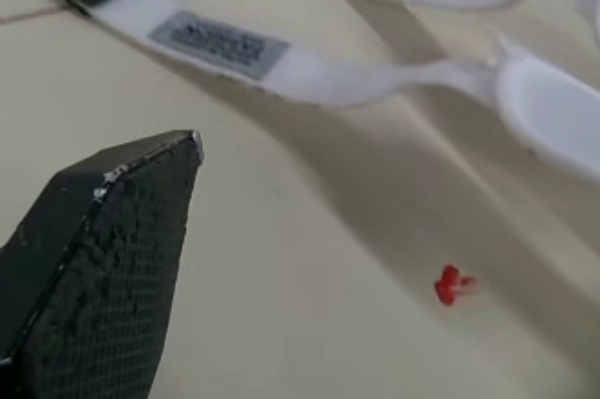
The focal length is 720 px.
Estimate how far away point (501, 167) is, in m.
0.231
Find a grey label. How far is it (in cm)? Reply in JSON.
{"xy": [223, 46], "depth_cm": 22.0}
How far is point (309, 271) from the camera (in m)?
0.176
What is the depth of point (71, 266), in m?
0.063
